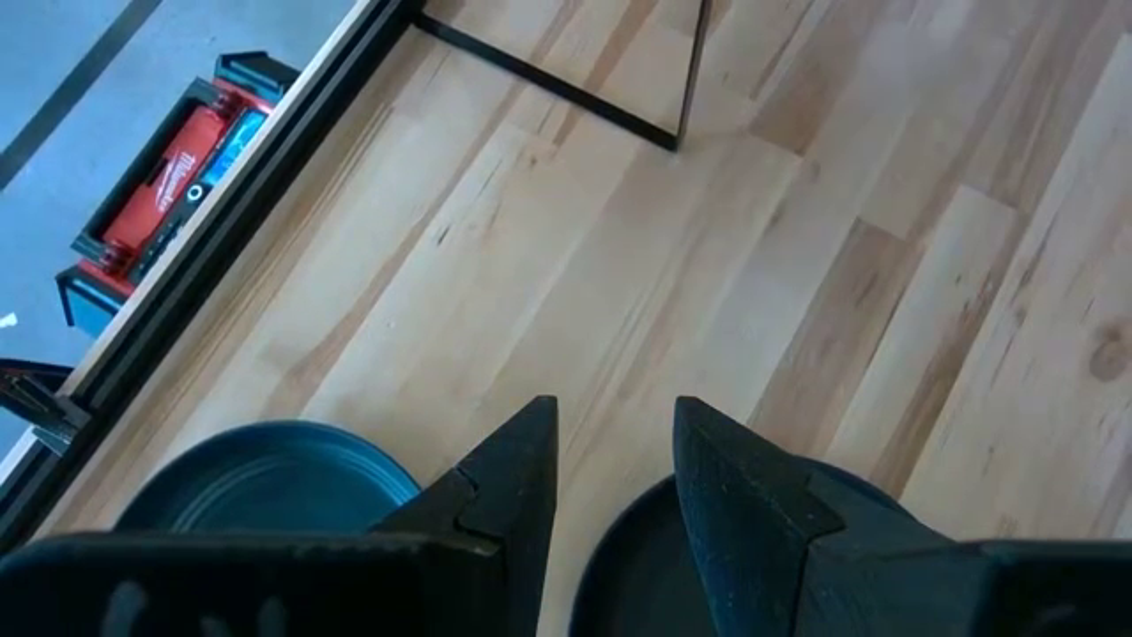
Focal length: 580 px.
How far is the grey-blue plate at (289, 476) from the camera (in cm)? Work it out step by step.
Physical span ≈ 13.9 cm
Edges: (152, 477), (411, 477)
Span in pixels = 411 − 152 = 259 px
Distance = focal length × physical span ÷ span in pixels = 580 × 13.9 ÷ 259 = 31.1 cm
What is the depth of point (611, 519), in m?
0.31
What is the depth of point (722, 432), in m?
0.09
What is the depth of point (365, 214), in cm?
36.5
